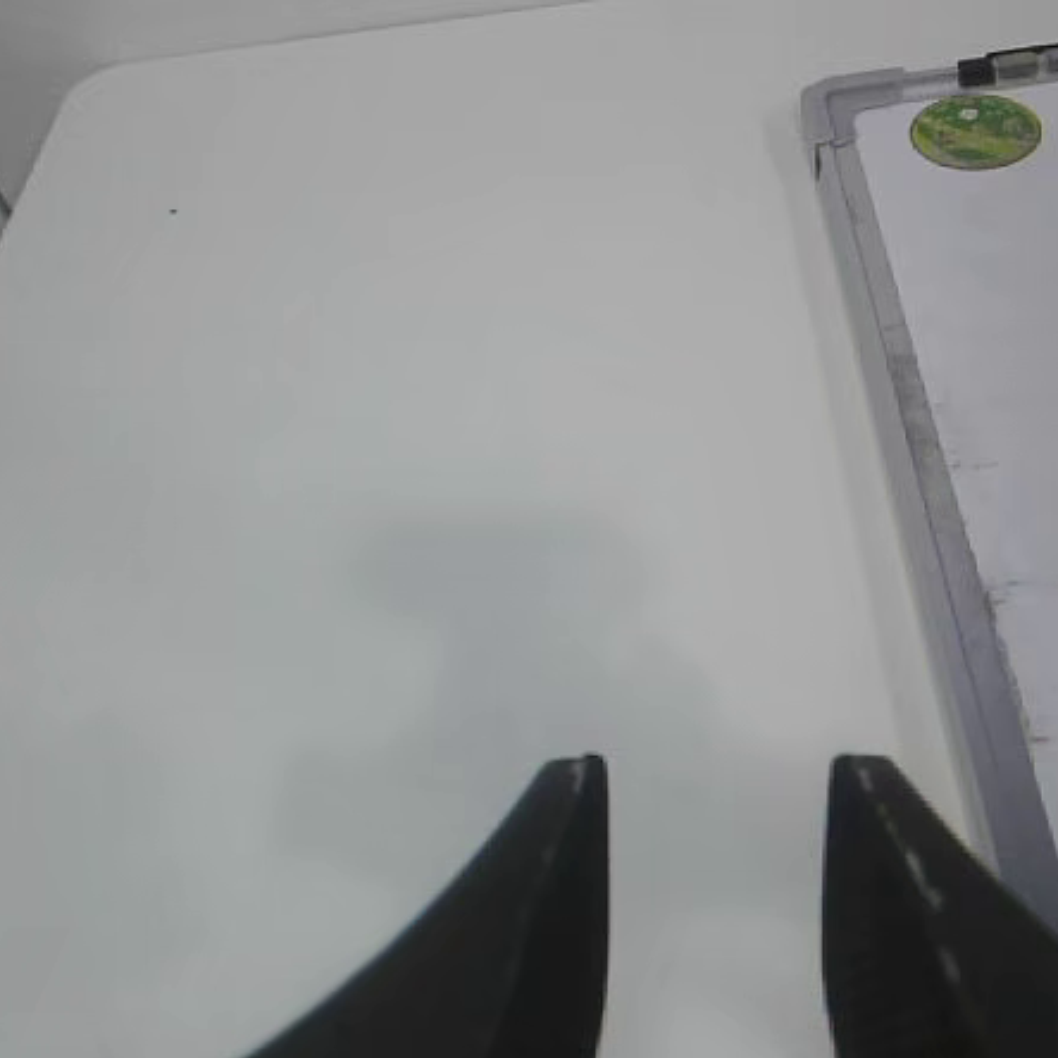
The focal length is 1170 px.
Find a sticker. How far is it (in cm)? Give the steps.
Position in the image: (971, 132)
Edges: (911, 133), (1040, 133)
Apparent span = 1040 − 911 = 129 px
Real span ≈ 5.8 cm
Distance from the camera = focal length × real span ÷ apparent span = 1170 × 5.8 ÷ 129 = 52.6 cm
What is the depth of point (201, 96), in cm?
61.3
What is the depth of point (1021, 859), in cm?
32.6
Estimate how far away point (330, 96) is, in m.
0.61
